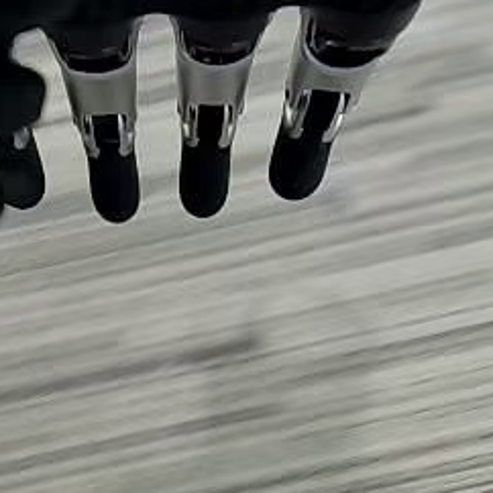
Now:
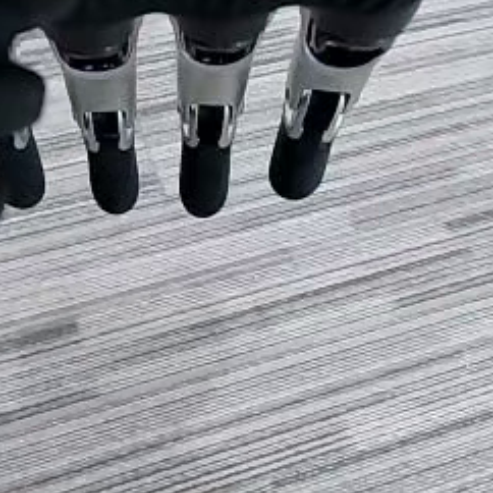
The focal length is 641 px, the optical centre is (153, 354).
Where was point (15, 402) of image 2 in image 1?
[206, 415]
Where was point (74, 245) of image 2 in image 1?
[265, 264]
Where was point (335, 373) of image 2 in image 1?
out of view
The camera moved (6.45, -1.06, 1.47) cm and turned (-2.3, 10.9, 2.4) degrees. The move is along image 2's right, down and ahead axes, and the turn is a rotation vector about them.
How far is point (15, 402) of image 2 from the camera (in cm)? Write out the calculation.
Same point in image 1: (206, 415)
Lens distortion: small
With the camera's turn undone = (206, 415) rotated by (2.3, -10.9, -2.4) degrees = (86, 389)
Disparity in x = 86 - 15 = 71 px
Pixels from centre = 86 - 153 = -67 px
Depth = (focal length * move right - pixels from centre * move ahead) / disparity = (641 * 6.45 - (-67) * 1.47) / 71 = (4134.45 - (-98.49)) / 71 = 4232.94 / 71 = 59.6 cm
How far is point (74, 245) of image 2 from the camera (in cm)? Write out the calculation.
Same point in image 1: (265, 264)
Lens distortion: small
With the camera's turn undone = (265, 264) rotated by (2.3, -10.9, -2.4) degrees = (138, 237)
Disparity in x = 138 - 74 = 64 px
Pixels from centre = 138 - 153 = -15 px
Depth = (focal length * move right - pixels from centre * move ahead) / disparity = (641 * 6.45 - (-15) * 1.47) / 64 = (4134.45 - (-22.05)) / 64 = 4156.5 / 64 = 64.9 cm
